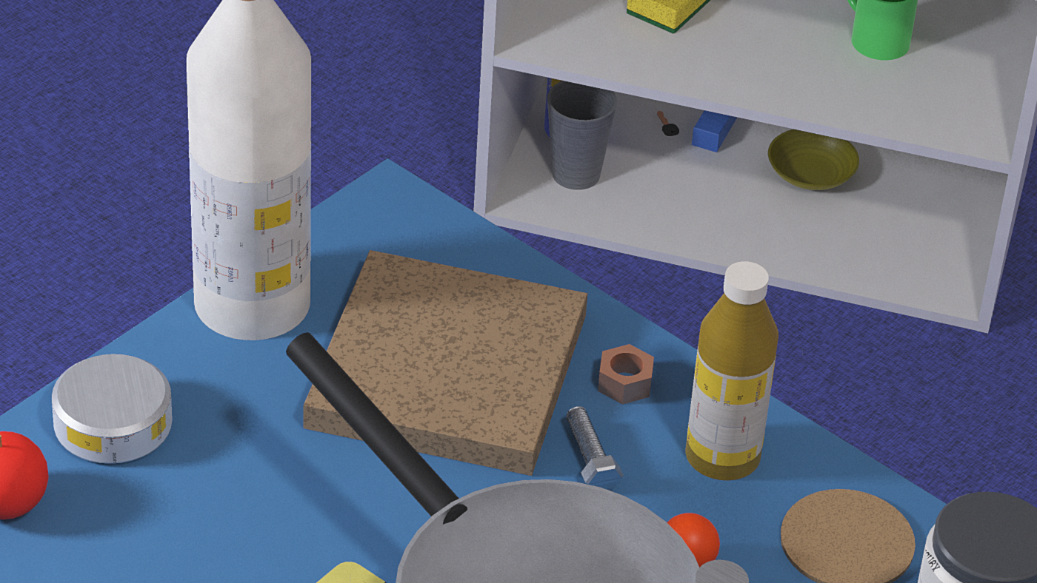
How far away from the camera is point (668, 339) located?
7.529 ft

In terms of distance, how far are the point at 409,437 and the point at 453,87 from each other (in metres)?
1.597

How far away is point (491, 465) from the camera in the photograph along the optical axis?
218.3cm

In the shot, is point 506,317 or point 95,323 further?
point 95,323

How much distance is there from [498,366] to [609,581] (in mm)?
231

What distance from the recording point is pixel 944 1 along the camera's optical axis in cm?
350.6

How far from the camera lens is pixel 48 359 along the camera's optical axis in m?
3.351

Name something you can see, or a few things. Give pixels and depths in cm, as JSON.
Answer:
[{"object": "bottle", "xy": [733, 377], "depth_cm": 211.8}, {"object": "nut", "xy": [625, 364], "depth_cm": 226.0}]

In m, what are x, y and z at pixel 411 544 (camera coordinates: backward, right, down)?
(-1.969, -0.069, 0.165)

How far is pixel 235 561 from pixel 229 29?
370 millimetres

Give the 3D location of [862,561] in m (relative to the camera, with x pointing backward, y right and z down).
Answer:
(-2.129, 0.242, 0.190)

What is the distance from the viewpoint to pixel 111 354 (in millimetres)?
2202

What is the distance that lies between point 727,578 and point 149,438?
60.6 centimetres

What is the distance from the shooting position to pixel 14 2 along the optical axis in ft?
12.549

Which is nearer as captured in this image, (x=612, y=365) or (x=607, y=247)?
(x=612, y=365)

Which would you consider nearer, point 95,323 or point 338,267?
point 338,267

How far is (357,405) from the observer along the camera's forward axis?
80.22 inches

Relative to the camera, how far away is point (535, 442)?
2171 millimetres
